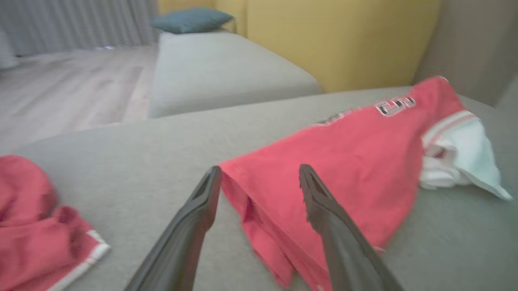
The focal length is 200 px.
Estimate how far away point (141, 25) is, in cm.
286.7
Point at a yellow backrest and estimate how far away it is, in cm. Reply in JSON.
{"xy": [355, 41], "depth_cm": 56.9}
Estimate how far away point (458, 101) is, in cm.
27.6
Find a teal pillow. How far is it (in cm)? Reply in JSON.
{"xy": [200, 19], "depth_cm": 140.6}
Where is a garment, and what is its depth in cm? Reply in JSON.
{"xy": [362, 148], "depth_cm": 22.0}
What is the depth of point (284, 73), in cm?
65.8
